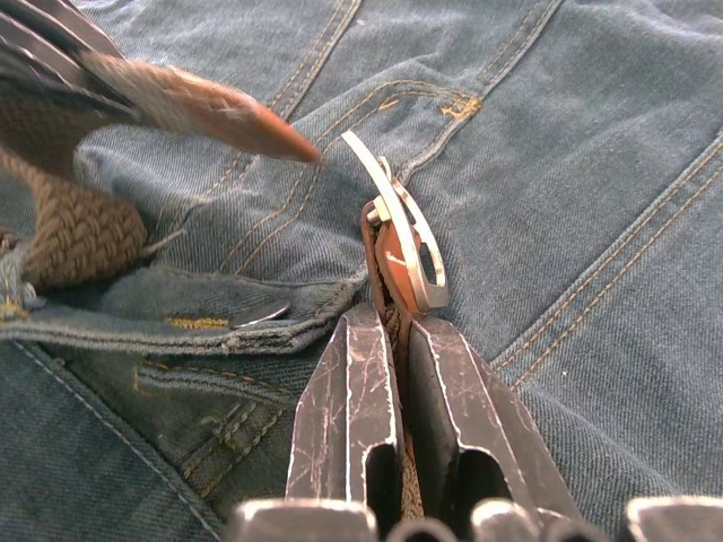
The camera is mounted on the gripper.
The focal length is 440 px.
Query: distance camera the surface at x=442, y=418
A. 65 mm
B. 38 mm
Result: A
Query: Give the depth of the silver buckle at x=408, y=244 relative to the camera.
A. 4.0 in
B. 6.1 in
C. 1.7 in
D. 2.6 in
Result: A
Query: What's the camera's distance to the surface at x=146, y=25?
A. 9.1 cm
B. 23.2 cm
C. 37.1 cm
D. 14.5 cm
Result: B
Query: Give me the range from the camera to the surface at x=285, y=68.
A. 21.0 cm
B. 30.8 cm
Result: A
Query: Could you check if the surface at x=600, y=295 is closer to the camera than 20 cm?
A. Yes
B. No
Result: A
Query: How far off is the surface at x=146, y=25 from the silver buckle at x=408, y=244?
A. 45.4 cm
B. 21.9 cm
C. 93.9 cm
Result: B
